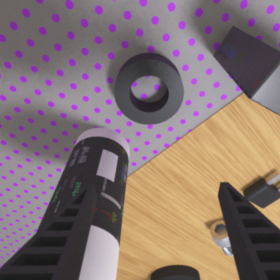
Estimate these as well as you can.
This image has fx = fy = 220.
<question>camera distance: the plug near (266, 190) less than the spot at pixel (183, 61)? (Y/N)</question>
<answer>N</answer>
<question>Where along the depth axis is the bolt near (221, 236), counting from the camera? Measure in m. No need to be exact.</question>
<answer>It's roughly 0.28m from the lens.</answer>
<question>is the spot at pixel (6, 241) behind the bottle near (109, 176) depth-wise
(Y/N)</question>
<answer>Y</answer>
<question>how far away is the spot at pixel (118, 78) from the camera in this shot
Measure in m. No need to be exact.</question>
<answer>Its depth is about 0.17m.</answer>
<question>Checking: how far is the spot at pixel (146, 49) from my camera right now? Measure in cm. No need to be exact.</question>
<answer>I'd say 18cm.</answer>
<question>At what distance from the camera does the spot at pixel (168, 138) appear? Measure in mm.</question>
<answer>It's about 229mm away.</answer>
